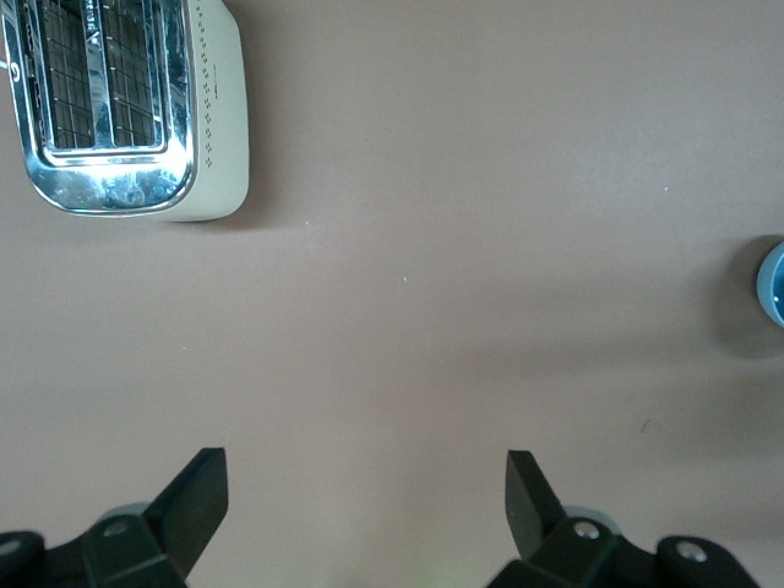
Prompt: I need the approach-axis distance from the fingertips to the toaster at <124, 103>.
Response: Approximately 27.8 cm.

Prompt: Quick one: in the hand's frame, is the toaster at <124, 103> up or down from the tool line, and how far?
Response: Up 21.5 cm.

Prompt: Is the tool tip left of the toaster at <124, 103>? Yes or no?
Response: No

